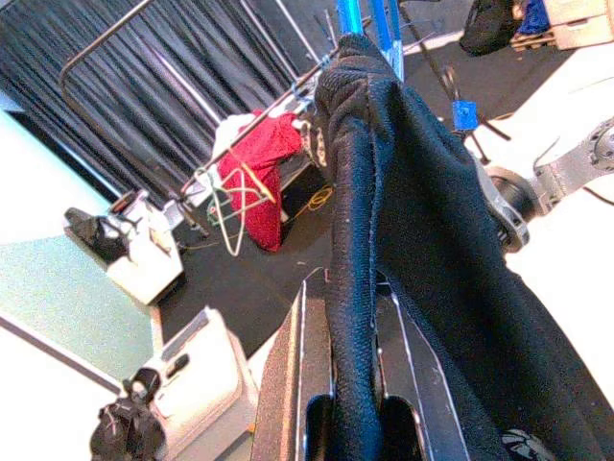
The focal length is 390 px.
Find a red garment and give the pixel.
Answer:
(262, 223)

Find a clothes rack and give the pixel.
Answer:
(120, 146)

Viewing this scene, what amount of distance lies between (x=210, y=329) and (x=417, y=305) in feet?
4.39

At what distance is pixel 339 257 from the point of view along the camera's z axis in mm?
76

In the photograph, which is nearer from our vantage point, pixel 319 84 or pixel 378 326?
pixel 378 326

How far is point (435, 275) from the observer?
0.349 ft

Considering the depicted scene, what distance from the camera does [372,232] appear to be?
0.08 metres

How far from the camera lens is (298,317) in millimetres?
74

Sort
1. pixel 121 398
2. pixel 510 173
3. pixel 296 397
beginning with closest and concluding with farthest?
pixel 296 397 < pixel 510 173 < pixel 121 398

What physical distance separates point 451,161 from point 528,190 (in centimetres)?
26.2

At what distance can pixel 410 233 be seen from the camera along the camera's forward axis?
10.5 cm

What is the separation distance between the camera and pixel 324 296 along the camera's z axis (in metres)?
0.08

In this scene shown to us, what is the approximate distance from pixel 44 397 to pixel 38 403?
3.3cm

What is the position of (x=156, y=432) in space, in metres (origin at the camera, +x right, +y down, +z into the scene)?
(-0.422, 0.567, 1.079)

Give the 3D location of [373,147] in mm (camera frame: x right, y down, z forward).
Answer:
(14, -18, 84)

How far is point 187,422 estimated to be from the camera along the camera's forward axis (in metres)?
1.10

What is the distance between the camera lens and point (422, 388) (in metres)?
0.06

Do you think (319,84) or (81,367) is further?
(81,367)

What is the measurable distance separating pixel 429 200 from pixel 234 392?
1.15m
